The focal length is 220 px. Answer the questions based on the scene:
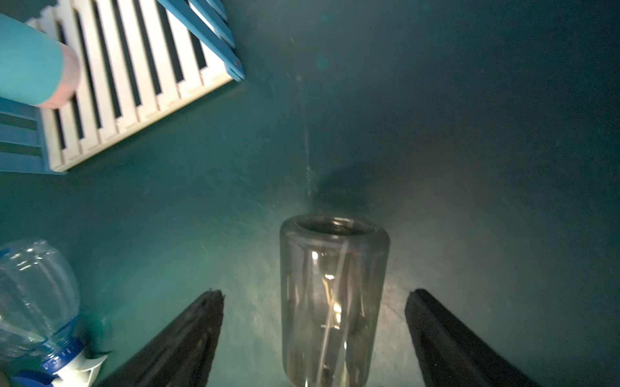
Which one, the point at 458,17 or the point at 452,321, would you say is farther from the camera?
the point at 458,17

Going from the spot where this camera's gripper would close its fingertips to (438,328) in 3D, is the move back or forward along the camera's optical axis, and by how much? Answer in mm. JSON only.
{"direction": "back", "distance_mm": 21}

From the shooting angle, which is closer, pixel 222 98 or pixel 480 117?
pixel 480 117

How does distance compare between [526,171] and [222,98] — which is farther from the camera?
[222,98]

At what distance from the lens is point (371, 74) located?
0.711 feet

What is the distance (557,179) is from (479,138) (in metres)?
0.064

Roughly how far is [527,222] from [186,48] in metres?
0.376

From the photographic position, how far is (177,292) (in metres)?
0.250

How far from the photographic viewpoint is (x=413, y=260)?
0.196 meters

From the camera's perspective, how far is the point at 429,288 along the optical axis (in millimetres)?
191

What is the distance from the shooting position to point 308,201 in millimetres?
222

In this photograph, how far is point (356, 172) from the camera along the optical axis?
213 millimetres

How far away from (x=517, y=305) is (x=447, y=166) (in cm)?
11.7

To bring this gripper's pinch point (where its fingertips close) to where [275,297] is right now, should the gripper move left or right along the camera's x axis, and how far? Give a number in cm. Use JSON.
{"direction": "left", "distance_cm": 3.6}

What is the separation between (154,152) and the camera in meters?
0.270

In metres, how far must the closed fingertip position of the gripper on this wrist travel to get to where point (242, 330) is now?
0.178

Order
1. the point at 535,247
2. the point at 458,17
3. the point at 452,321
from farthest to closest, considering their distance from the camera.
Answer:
the point at 458,17
the point at 535,247
the point at 452,321

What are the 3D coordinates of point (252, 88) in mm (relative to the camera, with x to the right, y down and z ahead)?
(-64, -100, 245)

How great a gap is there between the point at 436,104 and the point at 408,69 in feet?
0.137

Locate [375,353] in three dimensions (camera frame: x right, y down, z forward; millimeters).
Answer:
(60, 144, 197)

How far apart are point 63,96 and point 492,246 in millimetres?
501

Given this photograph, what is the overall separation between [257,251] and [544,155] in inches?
10.66

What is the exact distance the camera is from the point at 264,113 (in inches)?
9.45

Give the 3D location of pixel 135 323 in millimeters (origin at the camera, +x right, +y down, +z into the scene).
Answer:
(-209, 157, 259)

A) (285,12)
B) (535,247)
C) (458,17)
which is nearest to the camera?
(535,247)

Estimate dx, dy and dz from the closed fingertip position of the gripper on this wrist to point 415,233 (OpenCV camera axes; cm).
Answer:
(9.6, -0.8, 10.2)

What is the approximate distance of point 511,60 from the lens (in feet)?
0.623
